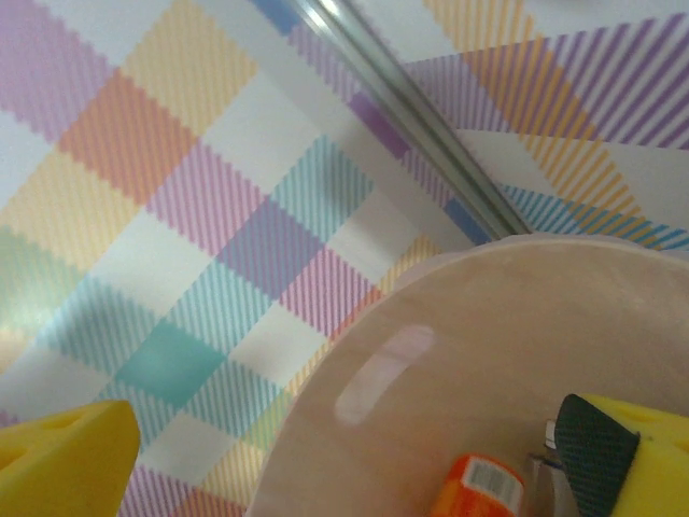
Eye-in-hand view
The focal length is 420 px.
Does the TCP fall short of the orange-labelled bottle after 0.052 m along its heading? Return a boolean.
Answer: True
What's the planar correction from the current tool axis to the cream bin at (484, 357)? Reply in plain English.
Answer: Move the gripper 0.095 m to the right and 0.110 m down.
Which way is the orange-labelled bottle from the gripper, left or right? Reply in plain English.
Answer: Right.
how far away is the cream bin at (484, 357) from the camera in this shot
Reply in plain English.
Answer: Looks like 0.282 m.
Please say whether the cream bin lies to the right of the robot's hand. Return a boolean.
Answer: True
